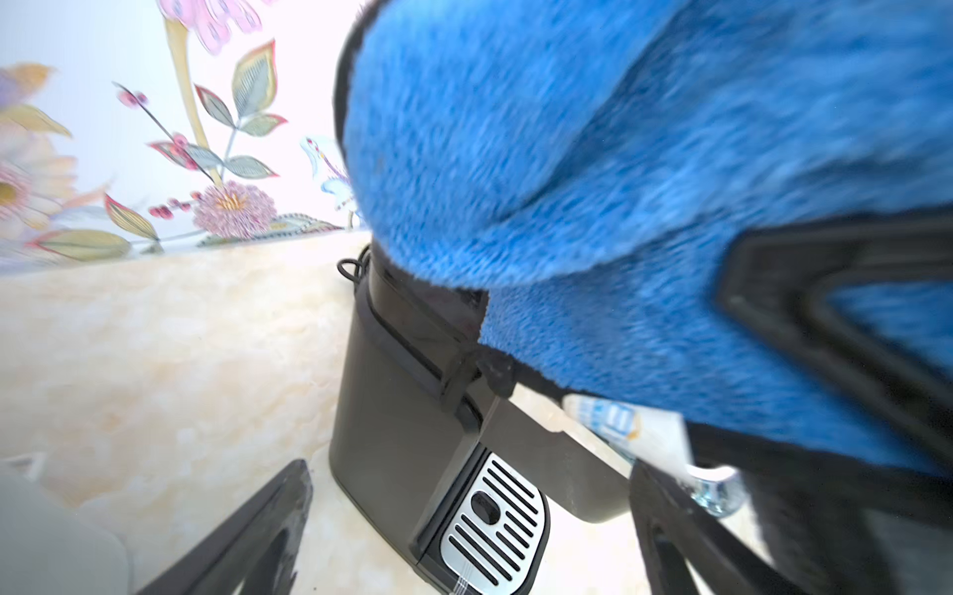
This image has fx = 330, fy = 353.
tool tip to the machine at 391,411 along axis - 3.0 in
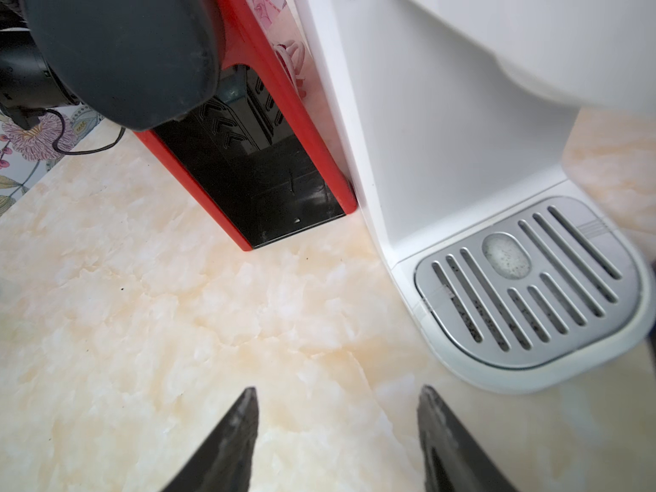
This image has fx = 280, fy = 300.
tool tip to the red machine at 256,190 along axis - 7.3 in
